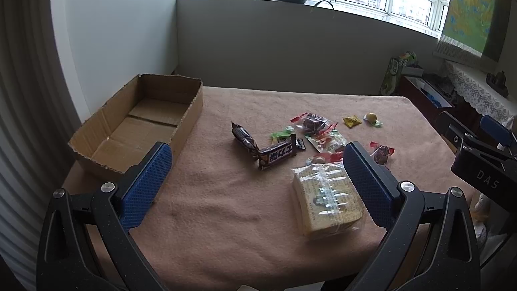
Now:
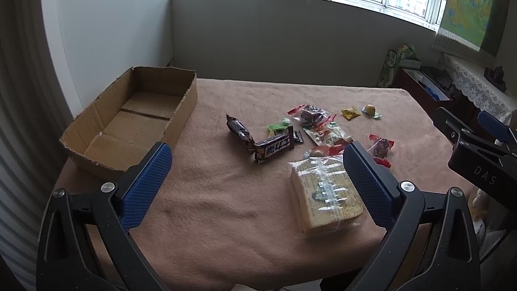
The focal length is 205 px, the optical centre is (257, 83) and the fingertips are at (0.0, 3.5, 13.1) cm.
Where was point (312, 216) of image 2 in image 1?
[312, 220]
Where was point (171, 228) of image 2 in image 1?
[176, 230]
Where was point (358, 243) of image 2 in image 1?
[358, 247]
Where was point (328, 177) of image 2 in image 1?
[329, 183]
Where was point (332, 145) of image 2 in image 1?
[334, 152]
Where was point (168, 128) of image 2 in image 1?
[175, 135]
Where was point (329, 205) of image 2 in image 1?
[329, 209]
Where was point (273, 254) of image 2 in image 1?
[275, 256]
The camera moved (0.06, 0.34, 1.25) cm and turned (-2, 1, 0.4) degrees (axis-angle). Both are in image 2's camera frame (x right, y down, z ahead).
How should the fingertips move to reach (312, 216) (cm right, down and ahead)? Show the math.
Match in image 1: (312, 220)
Lens distortion: too large to triangulate
Depth ≈ 19.5 cm
Right of the camera ≈ 6.3 cm
Down from the camera ≈ 15.4 cm
Offset = (right, down, depth) - fingertips = (6.3, 15.4, 19.5) - (0.0, 3.5, 13.1) = (6.3, 11.9, 6.4) cm
Would closing now pinch that exact spot? no
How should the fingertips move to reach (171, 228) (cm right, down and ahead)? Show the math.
Match in image 1: (176, 230)
Lens distortion: too large to triangulate
Depth ≈ 18.9 cm
Right of the camera ≈ -10.6 cm
Down from the camera ≈ 17.8 cm
Offset = (right, down, depth) - fingertips = (-10.6, 17.8, 18.9) - (0.0, 3.5, 13.1) = (-10.6, 14.3, 5.8) cm
Would closing now pinch that exact spot? no
